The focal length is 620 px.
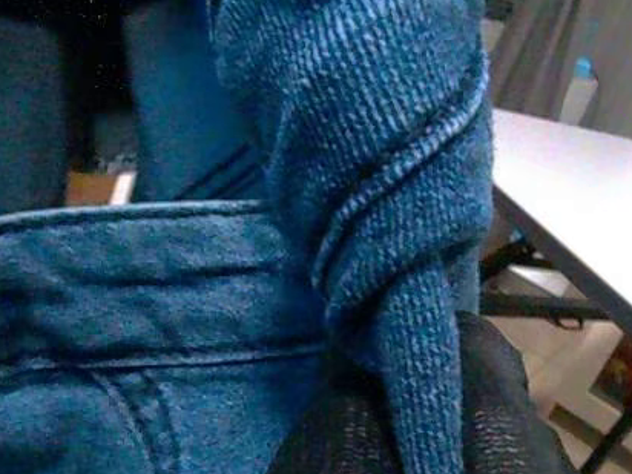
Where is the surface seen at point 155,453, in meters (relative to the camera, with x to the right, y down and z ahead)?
(-0.027, 0.037, 0.106)

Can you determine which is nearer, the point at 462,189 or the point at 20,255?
the point at 462,189

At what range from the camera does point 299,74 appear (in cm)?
7.0

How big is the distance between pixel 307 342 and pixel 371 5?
5.9 centimetres

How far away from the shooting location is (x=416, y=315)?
0.063 metres

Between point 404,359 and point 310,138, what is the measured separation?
26 mm

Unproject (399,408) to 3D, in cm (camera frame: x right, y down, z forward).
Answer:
(0.8, 1.7, 6.2)

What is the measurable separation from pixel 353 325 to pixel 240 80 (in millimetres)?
34

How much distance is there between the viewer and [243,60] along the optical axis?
7.8 cm

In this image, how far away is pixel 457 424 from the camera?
0.199 feet

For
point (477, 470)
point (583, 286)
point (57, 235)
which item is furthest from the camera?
point (583, 286)

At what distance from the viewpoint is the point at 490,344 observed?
71mm

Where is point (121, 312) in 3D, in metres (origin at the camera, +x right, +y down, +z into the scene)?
(-0.033, 0.013, 0.109)

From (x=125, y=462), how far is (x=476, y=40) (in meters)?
0.089

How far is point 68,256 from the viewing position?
10.5 cm

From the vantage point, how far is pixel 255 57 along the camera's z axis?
76 mm

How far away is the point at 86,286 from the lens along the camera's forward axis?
0.107 meters

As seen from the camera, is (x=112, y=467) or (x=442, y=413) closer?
(x=442, y=413)

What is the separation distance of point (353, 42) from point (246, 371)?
6.4 cm

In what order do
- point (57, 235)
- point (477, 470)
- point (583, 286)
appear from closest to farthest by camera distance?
point (477, 470), point (57, 235), point (583, 286)

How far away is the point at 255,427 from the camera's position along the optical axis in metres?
0.099

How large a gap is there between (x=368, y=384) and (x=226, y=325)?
0.046m

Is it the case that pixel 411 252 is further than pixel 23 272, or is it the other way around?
pixel 23 272
